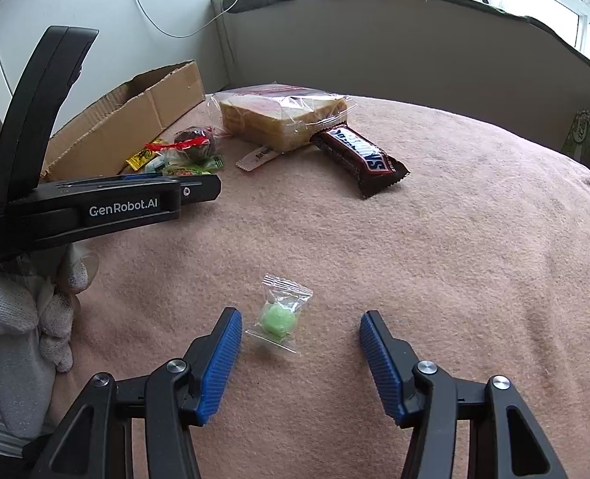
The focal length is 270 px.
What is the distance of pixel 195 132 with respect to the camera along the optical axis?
7.60 inches

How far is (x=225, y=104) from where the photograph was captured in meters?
0.229

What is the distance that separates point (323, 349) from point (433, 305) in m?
0.062

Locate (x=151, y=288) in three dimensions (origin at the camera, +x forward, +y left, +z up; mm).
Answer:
(146, 89, -30)

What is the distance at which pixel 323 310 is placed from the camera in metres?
0.130

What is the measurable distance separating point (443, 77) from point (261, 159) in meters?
0.639

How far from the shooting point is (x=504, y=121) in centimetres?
53.5

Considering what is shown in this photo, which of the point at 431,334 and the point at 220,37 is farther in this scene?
the point at 220,37

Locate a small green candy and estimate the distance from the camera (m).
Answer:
(278, 317), 0.118 m

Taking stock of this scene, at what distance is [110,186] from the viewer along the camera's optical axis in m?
0.090

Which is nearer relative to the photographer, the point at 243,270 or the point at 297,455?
the point at 297,455

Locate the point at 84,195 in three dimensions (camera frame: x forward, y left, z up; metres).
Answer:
(0.081, 0.083, 0.018)

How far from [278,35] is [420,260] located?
75.3 cm

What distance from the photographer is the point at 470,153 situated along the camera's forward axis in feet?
0.672

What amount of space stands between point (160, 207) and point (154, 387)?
0.083 meters

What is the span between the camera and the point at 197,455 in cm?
8.6

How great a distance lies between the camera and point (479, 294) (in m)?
0.123

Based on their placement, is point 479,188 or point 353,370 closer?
point 353,370

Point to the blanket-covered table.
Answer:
(470, 277)
